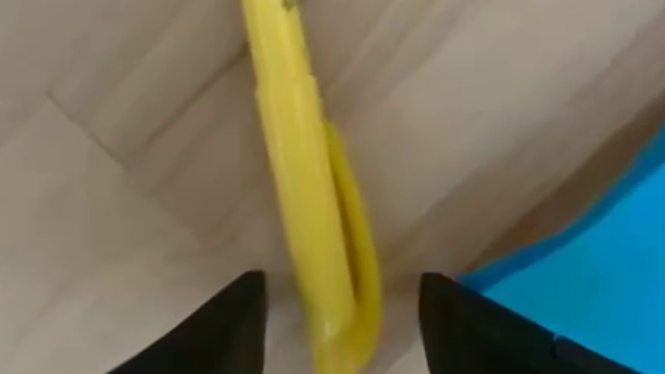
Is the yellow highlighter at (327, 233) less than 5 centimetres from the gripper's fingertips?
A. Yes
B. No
A
